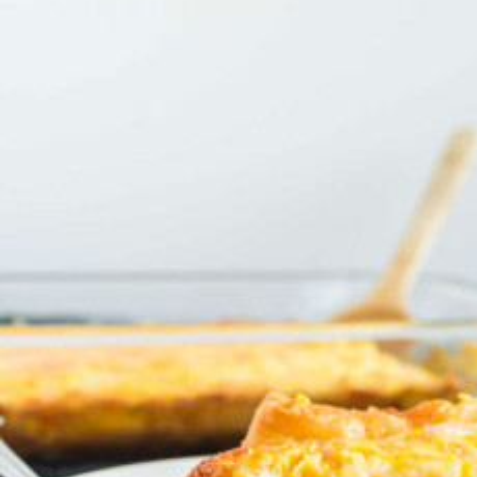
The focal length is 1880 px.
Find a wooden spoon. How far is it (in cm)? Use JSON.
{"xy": [419, 235], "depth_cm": 94.0}
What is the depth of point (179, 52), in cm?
131.4
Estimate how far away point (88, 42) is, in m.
1.29
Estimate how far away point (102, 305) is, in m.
0.97
